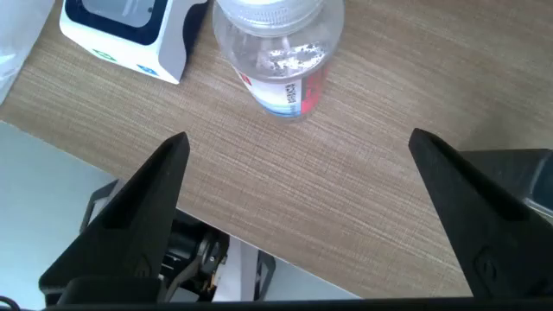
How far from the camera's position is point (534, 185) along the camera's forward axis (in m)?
0.166

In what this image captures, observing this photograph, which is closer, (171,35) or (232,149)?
(171,35)

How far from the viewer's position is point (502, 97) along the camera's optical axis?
26.2 centimetres

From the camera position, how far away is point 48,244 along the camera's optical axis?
3.248 ft

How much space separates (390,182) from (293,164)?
9.3 cm

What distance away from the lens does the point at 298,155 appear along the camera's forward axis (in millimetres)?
273

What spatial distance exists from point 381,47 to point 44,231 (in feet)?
4.020

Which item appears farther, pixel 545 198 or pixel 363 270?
pixel 363 270

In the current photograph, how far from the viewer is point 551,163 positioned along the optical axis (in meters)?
0.164

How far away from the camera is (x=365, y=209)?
267 millimetres

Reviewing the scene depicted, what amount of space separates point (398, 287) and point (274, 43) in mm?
251

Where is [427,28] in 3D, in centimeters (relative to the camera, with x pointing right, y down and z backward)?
(14.5, -12.0, -26.8)

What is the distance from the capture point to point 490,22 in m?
0.265

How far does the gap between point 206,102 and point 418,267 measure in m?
0.256

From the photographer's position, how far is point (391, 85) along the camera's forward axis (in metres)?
0.268

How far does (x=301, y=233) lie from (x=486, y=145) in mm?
192

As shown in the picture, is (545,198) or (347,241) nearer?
(545,198)

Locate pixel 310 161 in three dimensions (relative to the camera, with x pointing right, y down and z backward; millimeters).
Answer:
(34, 7, -272)

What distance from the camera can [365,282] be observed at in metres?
0.264

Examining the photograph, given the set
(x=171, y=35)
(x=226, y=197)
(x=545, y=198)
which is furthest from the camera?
(x=226, y=197)

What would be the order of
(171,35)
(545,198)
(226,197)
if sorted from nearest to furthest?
(545,198), (171,35), (226,197)

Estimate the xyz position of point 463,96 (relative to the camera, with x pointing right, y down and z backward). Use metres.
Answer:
(0.177, -0.054, -0.264)

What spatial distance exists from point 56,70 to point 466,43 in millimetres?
412
